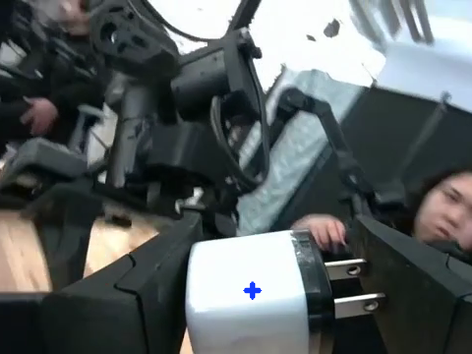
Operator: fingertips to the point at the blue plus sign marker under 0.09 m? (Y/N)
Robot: Y
